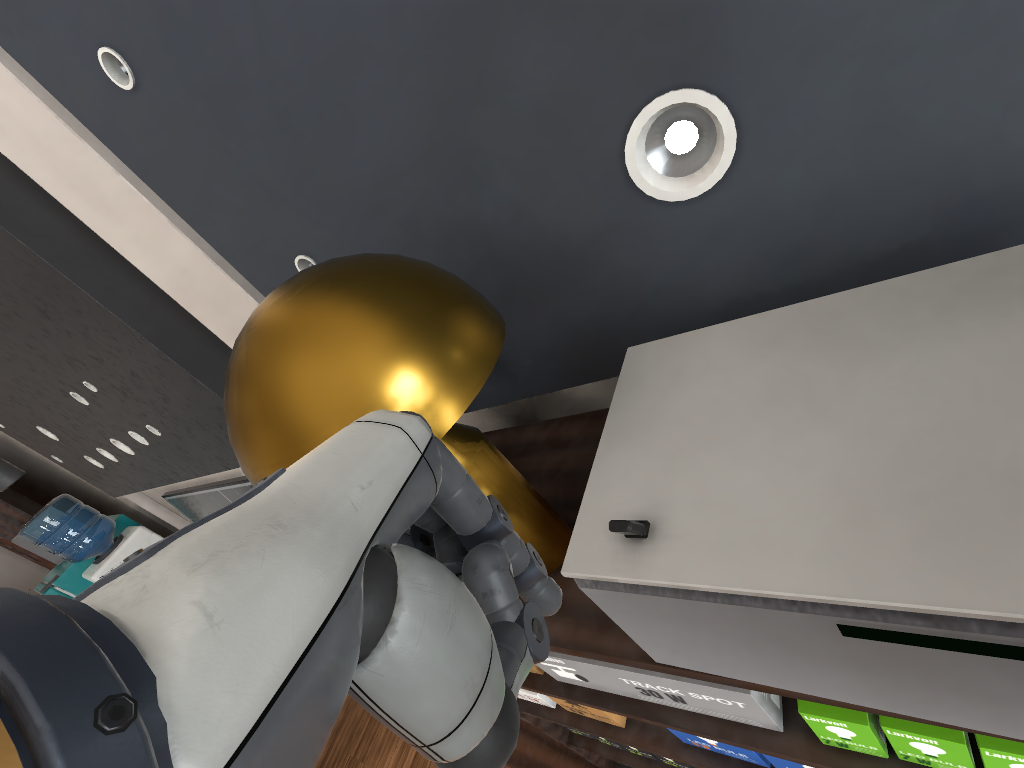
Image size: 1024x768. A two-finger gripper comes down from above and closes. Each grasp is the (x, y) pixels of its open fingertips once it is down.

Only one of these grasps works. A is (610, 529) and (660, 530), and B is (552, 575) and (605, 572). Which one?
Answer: A

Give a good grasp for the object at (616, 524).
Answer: [[606, 523], [667, 549]]

